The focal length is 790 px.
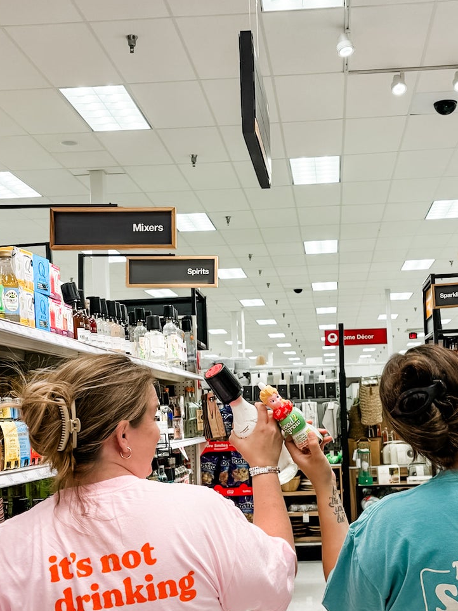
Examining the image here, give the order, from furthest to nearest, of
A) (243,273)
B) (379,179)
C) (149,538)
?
(243,273)
(379,179)
(149,538)

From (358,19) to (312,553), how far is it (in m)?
5.86

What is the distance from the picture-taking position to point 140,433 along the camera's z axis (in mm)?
1589

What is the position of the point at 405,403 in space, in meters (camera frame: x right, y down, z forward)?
(0.36, 0.20, 1.60)

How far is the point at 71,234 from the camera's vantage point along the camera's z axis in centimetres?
621

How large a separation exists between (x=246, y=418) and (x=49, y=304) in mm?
1415

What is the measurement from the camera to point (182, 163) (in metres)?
9.06

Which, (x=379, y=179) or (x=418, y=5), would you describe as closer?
(x=418, y=5)

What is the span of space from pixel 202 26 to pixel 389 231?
6567mm

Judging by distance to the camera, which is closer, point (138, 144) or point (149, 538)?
point (149, 538)

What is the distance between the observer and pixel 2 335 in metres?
2.62

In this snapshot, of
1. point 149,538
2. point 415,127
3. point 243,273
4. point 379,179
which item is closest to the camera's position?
point 149,538

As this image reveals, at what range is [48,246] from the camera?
4683 millimetres

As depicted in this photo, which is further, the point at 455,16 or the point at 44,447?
the point at 455,16

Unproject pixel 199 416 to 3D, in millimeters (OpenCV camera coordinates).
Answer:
(-250, 958, 6785)

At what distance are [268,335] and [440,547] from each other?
23408 millimetres

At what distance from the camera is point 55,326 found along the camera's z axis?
3.15m

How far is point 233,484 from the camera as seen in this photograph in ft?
23.9

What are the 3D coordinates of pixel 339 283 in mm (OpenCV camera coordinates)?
(2297, -446, 16361)

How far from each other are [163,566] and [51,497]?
271 millimetres

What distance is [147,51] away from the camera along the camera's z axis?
21.6 feet

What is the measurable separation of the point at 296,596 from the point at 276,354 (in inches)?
944

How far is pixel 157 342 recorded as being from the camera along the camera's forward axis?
5438 mm
